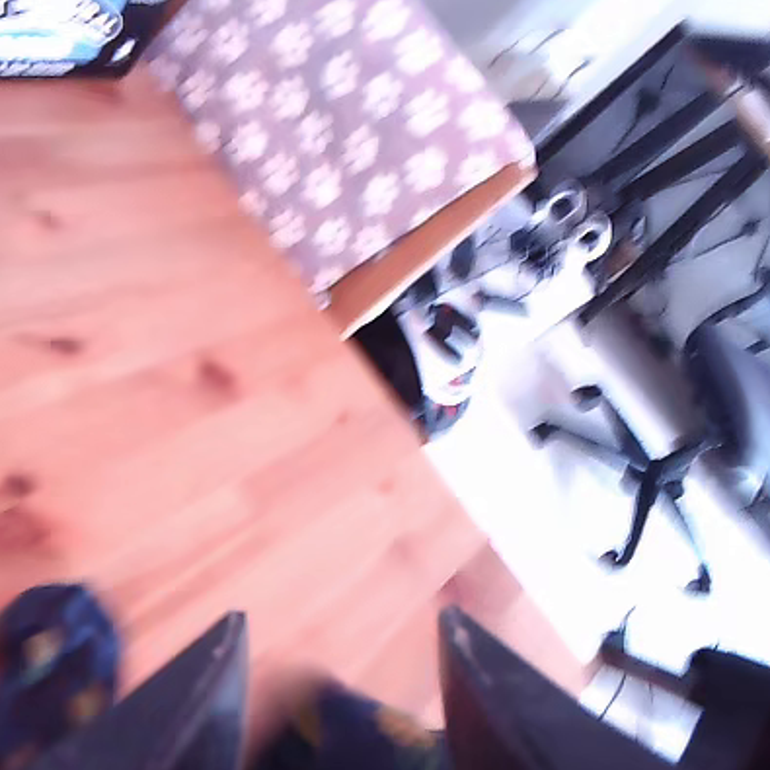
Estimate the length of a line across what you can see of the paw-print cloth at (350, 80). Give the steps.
Physical size ≈ 20.2 cm
Opposite edges: (229, 162), (436, 23)
Size in the image = √((436 - 229)² + (162 - 23)²) = 249 px
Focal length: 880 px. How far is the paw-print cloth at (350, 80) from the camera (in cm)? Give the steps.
Depth = focal length · physical size / size in the image = 880 · 20.2 / 249 = 71.4 cm
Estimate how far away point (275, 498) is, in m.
0.574
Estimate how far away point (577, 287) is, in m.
2.049
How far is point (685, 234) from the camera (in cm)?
240.7
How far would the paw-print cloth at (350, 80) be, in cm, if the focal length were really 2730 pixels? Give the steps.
Depth = focal length · physical size / size in the image = 2730 · 20.2 / 249 = 221.5 cm
